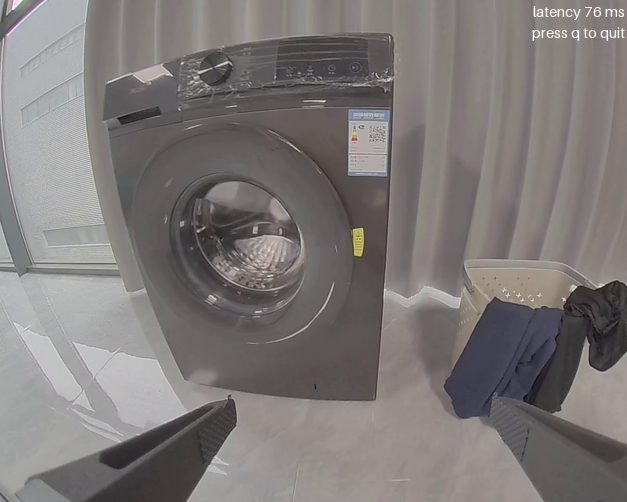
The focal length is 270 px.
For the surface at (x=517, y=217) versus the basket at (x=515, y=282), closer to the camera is the basket at (x=515, y=282).
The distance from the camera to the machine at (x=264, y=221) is 54 centimeters.
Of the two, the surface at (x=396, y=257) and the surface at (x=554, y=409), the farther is the surface at (x=396, y=257).
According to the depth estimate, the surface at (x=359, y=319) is 57 centimeters from the camera.
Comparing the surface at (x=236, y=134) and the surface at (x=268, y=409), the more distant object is the surface at (x=268, y=409).
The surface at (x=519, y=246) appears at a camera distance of 95 centimeters.
